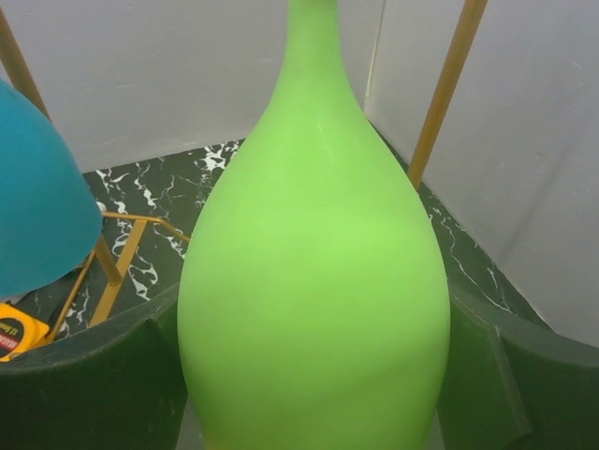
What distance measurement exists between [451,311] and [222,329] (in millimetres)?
55

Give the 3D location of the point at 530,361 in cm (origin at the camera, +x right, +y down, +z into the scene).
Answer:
(3.8, 2.3, 6.4)

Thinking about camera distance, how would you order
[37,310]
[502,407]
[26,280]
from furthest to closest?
[37,310]
[26,280]
[502,407]

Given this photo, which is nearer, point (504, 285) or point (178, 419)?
point (178, 419)

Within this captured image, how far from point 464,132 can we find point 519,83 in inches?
3.61

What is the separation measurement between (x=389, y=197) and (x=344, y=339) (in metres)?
0.031

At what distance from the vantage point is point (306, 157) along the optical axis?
0.082 meters

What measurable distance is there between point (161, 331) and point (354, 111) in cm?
6.7

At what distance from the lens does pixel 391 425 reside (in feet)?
0.290

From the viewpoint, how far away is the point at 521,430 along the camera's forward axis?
2.59 inches

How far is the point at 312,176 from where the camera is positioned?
8.1 centimetres

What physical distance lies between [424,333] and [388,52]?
0.544m

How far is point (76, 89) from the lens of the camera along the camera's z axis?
0.456 metres

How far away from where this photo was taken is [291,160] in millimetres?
82

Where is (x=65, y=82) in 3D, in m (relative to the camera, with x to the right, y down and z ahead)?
(-0.251, -0.153, 0.447)

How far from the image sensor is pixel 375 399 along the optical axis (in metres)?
0.084

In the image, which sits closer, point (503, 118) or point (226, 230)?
point (226, 230)

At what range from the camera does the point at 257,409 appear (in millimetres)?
84

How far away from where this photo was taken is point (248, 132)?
591mm

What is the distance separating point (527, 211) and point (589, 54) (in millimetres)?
155

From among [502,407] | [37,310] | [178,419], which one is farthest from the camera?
[37,310]

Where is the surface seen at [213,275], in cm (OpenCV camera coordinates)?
(-1.8, 1.0, 8.6)
